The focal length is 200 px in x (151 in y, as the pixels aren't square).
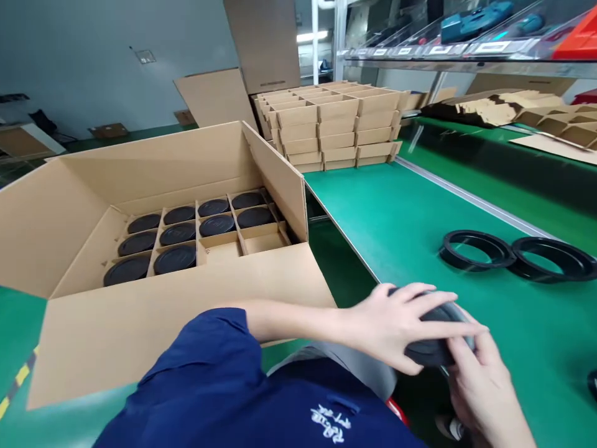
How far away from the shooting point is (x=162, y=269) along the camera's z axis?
1.724ft

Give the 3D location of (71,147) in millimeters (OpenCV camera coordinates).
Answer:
(-5690, -2535, 4599)

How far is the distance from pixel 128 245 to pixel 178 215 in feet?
0.669

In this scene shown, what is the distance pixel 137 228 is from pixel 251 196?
45.4 cm

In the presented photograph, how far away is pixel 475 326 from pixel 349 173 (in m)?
0.721

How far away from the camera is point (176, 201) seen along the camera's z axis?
77.4cm

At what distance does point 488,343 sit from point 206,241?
654 millimetres

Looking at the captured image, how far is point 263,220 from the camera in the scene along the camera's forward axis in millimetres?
689

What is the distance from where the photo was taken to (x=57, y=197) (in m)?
0.569

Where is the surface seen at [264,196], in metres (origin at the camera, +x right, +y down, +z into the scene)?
(-0.131, -0.141, 0.761)

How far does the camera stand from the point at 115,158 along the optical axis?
58.4 cm

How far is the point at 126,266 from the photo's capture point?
55.0 cm

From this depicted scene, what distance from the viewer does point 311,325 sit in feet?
0.892

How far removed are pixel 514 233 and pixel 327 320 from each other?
22.48 inches

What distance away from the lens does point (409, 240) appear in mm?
539

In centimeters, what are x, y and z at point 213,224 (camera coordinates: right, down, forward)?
(-29.4, 0.1, 67.2)

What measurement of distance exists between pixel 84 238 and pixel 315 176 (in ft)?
2.924

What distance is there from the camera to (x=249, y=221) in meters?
0.683
